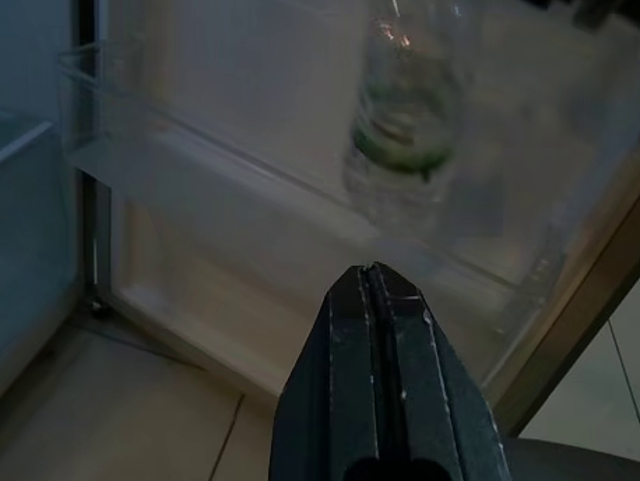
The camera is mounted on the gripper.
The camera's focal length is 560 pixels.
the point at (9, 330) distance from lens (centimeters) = 63.1
